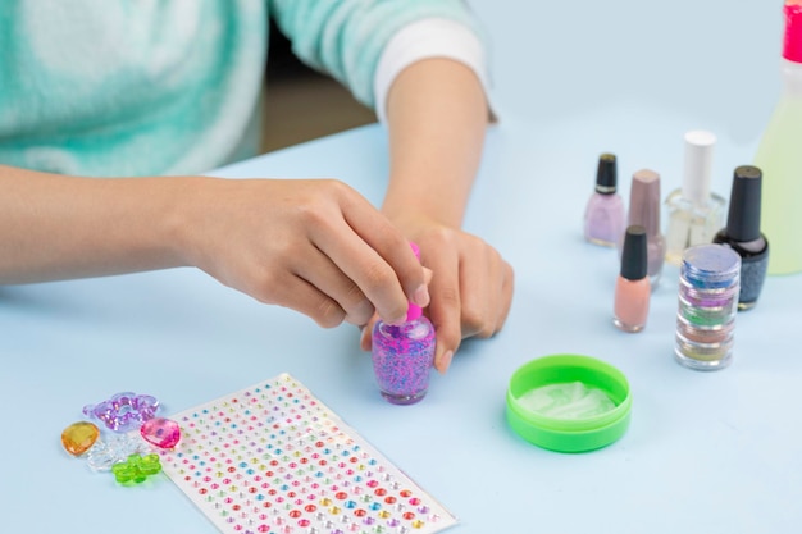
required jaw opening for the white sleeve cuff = 2.7 in.
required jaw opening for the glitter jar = 1.2 in.
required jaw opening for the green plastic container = 2.4 in.
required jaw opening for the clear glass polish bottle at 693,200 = 1.3 in.
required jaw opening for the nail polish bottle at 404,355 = 1.2 in.
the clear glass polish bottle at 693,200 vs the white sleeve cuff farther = The white sleeve cuff.
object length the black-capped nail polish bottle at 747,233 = 3.0 in.
